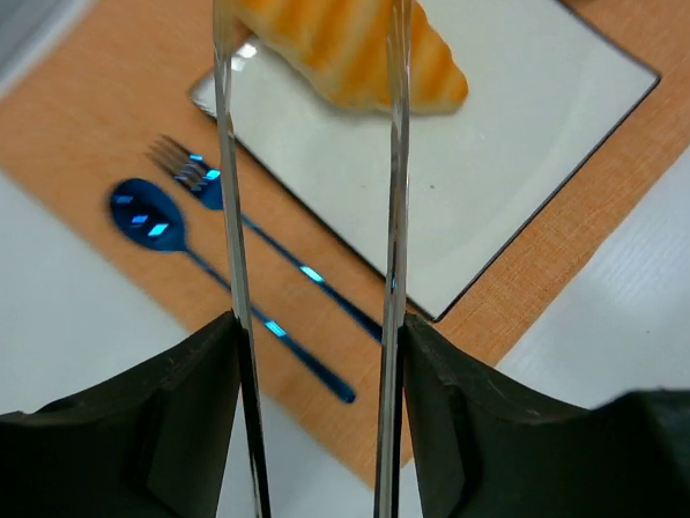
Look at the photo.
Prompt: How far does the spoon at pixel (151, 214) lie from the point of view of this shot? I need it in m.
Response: ~0.312 meters.

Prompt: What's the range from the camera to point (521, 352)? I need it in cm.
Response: ~31.9 centimeters.

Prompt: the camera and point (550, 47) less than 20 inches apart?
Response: Yes.

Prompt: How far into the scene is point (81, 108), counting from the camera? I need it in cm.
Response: ~31.2 centimeters.

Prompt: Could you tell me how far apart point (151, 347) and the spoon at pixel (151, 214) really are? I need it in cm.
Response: ~9.3 centimeters.

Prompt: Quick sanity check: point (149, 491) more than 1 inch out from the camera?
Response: Yes.

